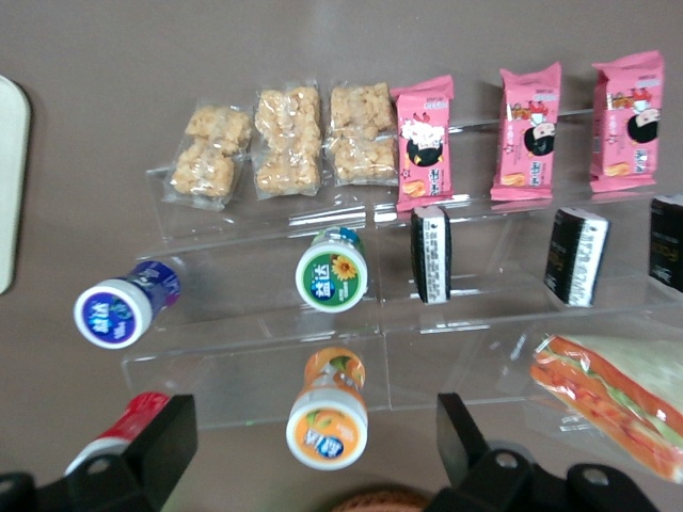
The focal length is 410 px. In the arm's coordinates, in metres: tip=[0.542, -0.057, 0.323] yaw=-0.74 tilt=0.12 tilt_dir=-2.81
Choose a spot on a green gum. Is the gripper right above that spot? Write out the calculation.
Green gum: at (332, 272)
Where the gripper would land: (346, 276)
Error right in the image: about -0.010 m
Error up in the image: about 0.004 m
Image right, in the arm's axes = (cos(yaw), sin(yaw)) = (cos(-0.74), sin(-0.74)) = (0.738, -0.674)
Image up, in the arm's axes = (-sin(yaw), cos(yaw)) = (0.674, 0.738)
Move = error right * image right + error up * image up = -0.010 * (0.738, -0.674) + 0.004 * (0.674, 0.738) = (-0.005, 0.010) m
New position = tip + move = (0.542, -0.057) + (-0.005, 0.010) = (0.537, -0.047) m
Length of the move = sqrt((-0.005)^2 + 0.010^2) = 0.011 m
Lined up (within 0.02 m)? 0.011 < 0.02, so yes
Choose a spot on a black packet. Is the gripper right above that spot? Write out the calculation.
Black packet: at (431, 254)
Where the gripper would land: (346, 276)
Error right in the image: about 0.069 m
Error up in the image: about 0.010 m
Image right, in the arm's axes = (cos(yaw), sin(yaw)) = (cos(-0.74), sin(-0.74)) = (0.738, -0.674)
Image up, in the arm's axes = (-sin(yaw), cos(yaw)) = (0.674, 0.738)
Move = error right * image right + error up * image up = 0.069 * (0.738, -0.674) + 0.010 * (0.674, 0.738) = (0.058, -0.039) m
New position = tip + move = (0.542, -0.057) + (0.058, -0.039) = (0.600, -0.096) m
Length of the move = sqrt(0.058^2 + (-0.039)^2) = 0.070 m
Lined up (within 0.02 m)? 0.070 >= 0.02, so no
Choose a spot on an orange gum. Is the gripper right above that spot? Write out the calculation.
Orange gum: at (328, 416)
Where the gripper would land: (346, 276)
Error right in the image: about -0.010 m
Error up in the image: about -0.080 m
Image right, in the arm's axes = (cos(yaw), sin(yaw)) = (cos(-0.74), sin(-0.74)) = (0.738, -0.674)
Image up, in the arm's axes = (-sin(yaw), cos(yaw)) = (0.674, 0.738)
Move = error right * image right + error up * image up = -0.010 * (0.738, -0.674) + (-0.080) * (0.674, 0.738) = (-0.061, -0.052) m
New position = tip + move = (0.542, -0.057) + (-0.061, -0.052) = (0.481, -0.109) m
Length of the move = sqrt((-0.061)^2 + (-0.052)^2) = 0.080 m
Lined up (within 0.02 m)? 0.080 >= 0.02, so no
